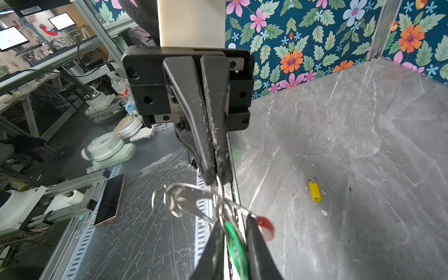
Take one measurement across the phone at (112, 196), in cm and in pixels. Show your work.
Actual span ≈ 15.7 cm
Edges: (105, 222), (118, 175)
Apparent span = sqrt((118 - 105)^2 + (222 - 175)^2) = 49 px
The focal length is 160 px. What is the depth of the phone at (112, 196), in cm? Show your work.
Distance from the camera = focal length * actual span / apparent span = 160 * 15.7 / 49 = 51.3 cm
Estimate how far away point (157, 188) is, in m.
0.524
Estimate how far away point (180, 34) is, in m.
0.122
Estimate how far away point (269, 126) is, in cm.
58.4
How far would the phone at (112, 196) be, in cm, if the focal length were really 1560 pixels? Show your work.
Distance from the camera = focal length * actual span / apparent span = 1560 * 15.7 / 49 = 499.8 cm
